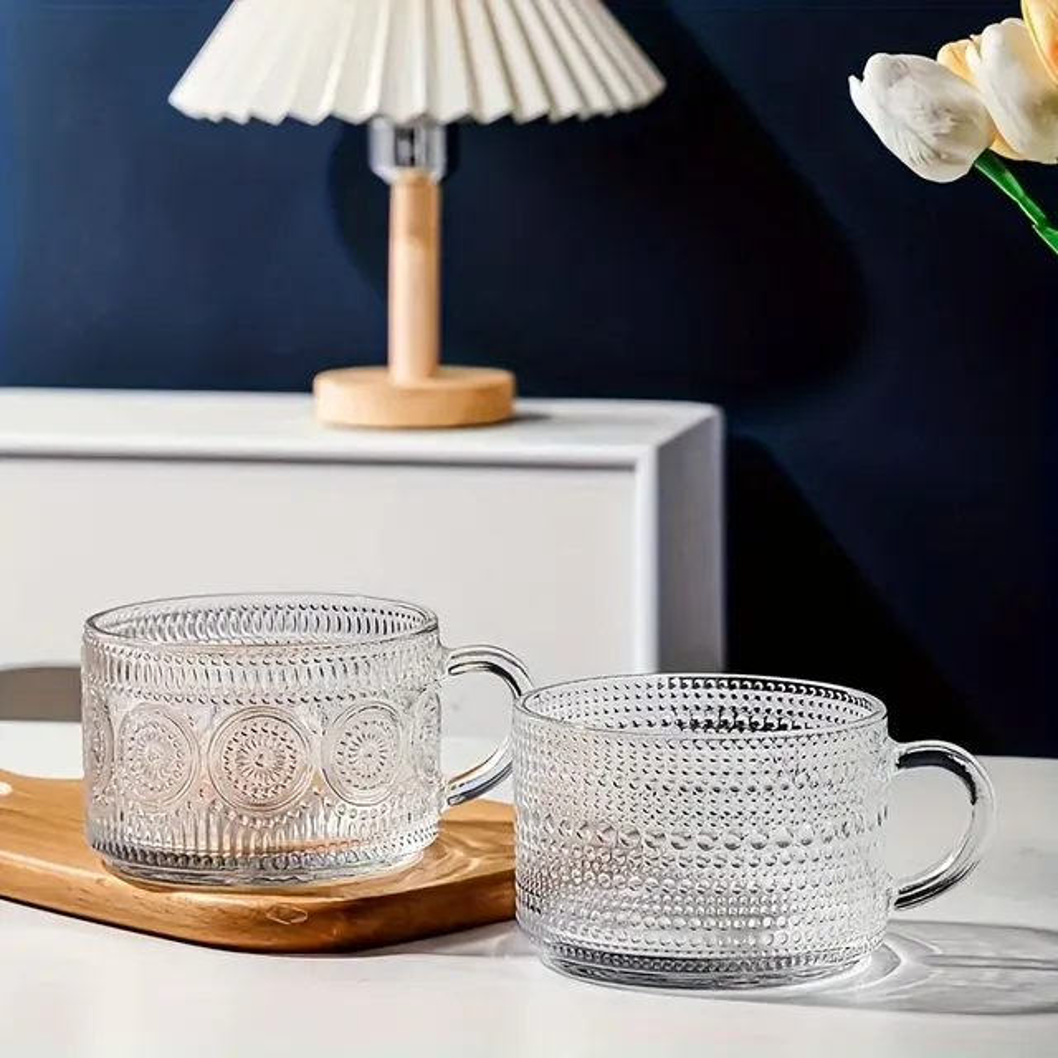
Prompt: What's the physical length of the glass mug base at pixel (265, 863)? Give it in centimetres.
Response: Roughly 8.7 cm.

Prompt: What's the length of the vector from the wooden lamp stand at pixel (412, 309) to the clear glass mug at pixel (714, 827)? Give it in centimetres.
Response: Approximately 115.9 cm.

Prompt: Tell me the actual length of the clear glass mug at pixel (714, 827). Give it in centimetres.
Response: I'd put the clear glass mug at pixel (714, 827) at 12.2 cm.

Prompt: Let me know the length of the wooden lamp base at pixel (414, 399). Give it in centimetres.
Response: 11.6 cm, roughly.

